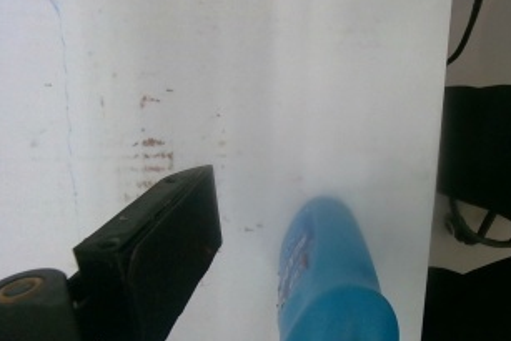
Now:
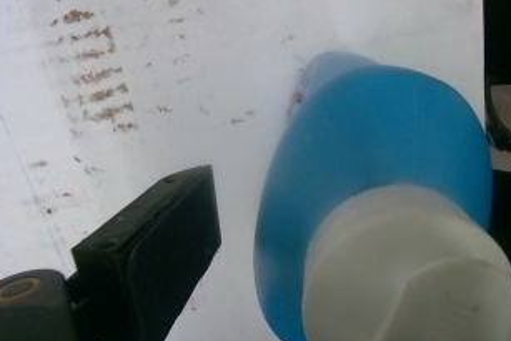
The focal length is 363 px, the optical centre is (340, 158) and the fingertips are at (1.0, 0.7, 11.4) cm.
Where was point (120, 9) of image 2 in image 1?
[184, 142]
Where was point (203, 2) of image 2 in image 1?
[242, 147]
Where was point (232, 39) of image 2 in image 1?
[258, 173]
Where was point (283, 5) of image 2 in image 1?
[298, 156]
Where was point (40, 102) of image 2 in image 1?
[108, 195]
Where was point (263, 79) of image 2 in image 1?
[275, 203]
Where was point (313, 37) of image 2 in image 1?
[315, 181]
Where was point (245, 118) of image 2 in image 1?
[255, 229]
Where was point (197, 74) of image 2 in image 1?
[227, 193]
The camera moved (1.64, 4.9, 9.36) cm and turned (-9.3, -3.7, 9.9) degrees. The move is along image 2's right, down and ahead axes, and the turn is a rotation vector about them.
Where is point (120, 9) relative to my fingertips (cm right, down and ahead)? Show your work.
Match in image 1: (184, 142)
Lens distortion: small
Without the rotation = (184, 142) rotated by (9.3, 3.7, -9.9) degrees = (204, 109)
Disparity in y = 109 − 9 = 100 px
Pixels from centre = 109 − 158 = -49 px
Depth = (focal length × move down − pixels from centre × move ahead) / disparity = (363 × 4.9 − (-49) × 9.36) / 100 = (1778.7 − (-458.64)) / 100 = 2237.34 / 100 = 22.4 cm
Right of the camera ≈ -13.7 cm
Down from the camera ≈ -9.4 cm
Offset = (right, down, depth) − fingertips = (-13.7, -9.4, 22.4) − (1.0, 0.7, 11.4) = (-14.7, -10.1, 11.0) cm
Between the fingers? no
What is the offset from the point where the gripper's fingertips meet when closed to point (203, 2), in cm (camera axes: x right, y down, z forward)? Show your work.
Match in image 1: (242, 147)
Lens distortion: small
Without the rotation = (242, 147) rotated by (9.3, 3.7, -9.9) degrees = (260, 103)
Disparity in y = 103 − 2 = 101 px
Pixels from centre = 103 − 158 = -55 px
Depth = (focal length × move down − pixels from centre × move ahead) / disparity = (363 × 4.9 − (-55) × 9.36) / 101 = (1778.7 − (-514.8)) / 101 = 2293.5 / 101 = 22.7 cm
Right of the camera = (x − centre x) × depth / focal length = (203 − 340) × 22.7 / 363 = -8.6 cm
Down from the camera = (y − centre y) × depth / focal length = (2 − 158) × 22.7 / 363 = -9.8 cm
Offset = (right, down, depth) − fingertips = (-8.6, -9.8, 22.7) − (1.0, 0.7, 11.4) = (-9.6, -10.5, 11.3) cm
Between the fingers? no
